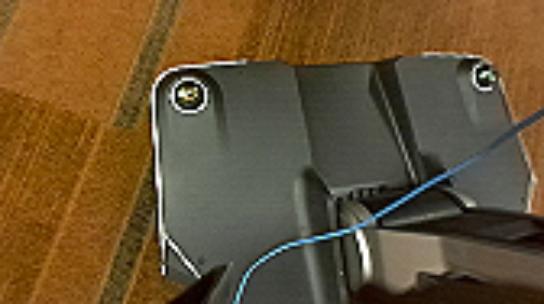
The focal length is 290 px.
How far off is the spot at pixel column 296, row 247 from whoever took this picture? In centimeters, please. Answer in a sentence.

The spot at pixel column 296, row 247 is at a depth of 40 centimeters.

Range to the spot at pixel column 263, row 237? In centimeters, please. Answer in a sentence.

Relative to the camera, the spot at pixel column 263, row 237 sits at a depth of 40 centimeters.

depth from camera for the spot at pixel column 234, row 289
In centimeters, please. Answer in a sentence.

The depth of the spot at pixel column 234, row 289 is 37 centimeters.

